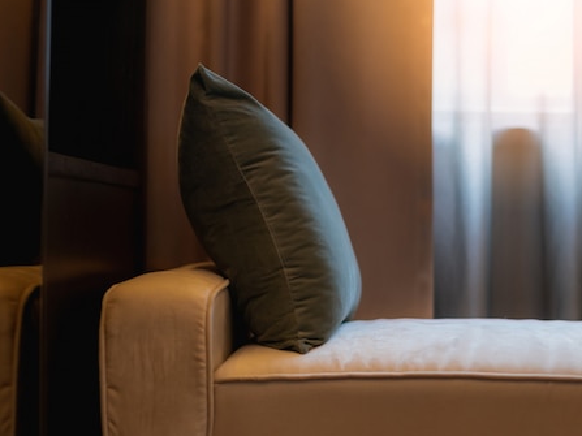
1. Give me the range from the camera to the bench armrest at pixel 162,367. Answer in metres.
Close to 1.16 meters.
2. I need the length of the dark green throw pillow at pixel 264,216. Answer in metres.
I'd put the dark green throw pillow at pixel 264,216 at 0.45 meters.
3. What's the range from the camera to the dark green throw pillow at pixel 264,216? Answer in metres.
Its depth is about 1.25 meters.
